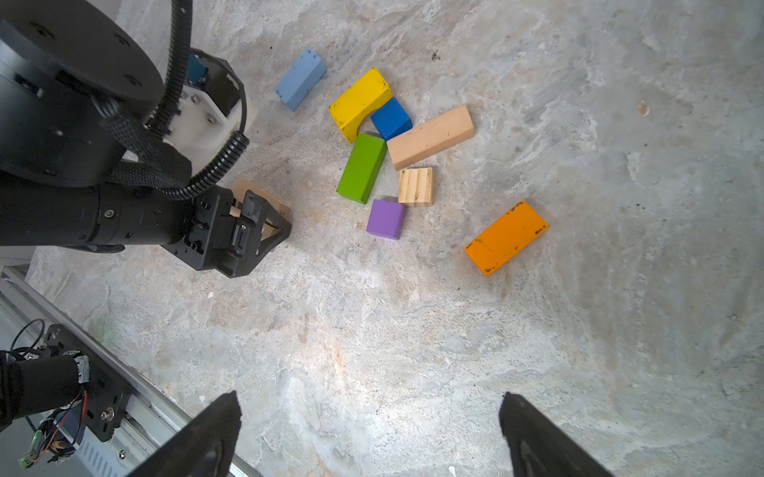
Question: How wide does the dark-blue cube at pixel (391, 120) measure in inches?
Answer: 1.2

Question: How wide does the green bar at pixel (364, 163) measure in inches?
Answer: 1.3

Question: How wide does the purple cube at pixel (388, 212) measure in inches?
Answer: 1.2

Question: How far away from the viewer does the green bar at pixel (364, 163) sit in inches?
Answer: 10.3

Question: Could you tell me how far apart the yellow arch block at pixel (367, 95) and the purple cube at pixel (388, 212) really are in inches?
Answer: 4.3

